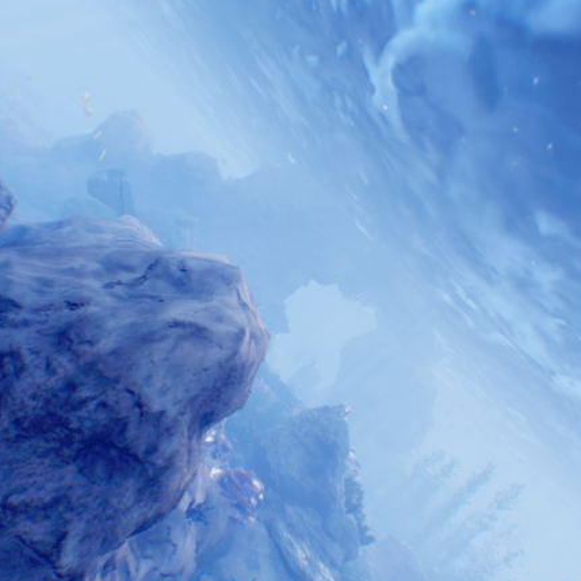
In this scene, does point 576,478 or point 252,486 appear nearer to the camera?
point 252,486

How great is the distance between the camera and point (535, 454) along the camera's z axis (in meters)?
41.2

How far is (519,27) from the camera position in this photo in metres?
8.34

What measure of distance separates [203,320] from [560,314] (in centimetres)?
1493

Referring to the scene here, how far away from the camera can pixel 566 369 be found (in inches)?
758

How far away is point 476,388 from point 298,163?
1032 inches

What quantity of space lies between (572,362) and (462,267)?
5.82 m

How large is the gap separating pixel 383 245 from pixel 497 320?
9032 millimetres

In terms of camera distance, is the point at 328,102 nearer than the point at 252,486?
No

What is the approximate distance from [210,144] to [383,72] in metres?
55.7

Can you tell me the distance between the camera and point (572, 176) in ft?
33.4

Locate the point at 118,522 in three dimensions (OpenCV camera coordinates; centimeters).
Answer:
(-196, 263, 487)

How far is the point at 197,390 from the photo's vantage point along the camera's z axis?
218 inches

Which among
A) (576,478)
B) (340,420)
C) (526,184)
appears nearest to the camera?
(526,184)

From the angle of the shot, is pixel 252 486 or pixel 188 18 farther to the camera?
pixel 188 18

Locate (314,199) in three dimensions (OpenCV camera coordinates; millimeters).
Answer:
(1623, -6178, 29624)

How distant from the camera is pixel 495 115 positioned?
421 inches

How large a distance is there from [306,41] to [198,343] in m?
14.1

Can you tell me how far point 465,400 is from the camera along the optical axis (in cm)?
5172

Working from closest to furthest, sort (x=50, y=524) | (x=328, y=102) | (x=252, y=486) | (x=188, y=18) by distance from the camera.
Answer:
(x=50, y=524)
(x=252, y=486)
(x=328, y=102)
(x=188, y=18)

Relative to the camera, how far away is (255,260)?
3030 cm

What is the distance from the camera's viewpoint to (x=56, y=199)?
80.0 ft

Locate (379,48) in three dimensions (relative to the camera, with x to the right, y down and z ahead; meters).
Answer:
(2.52, -6.87, 12.37)
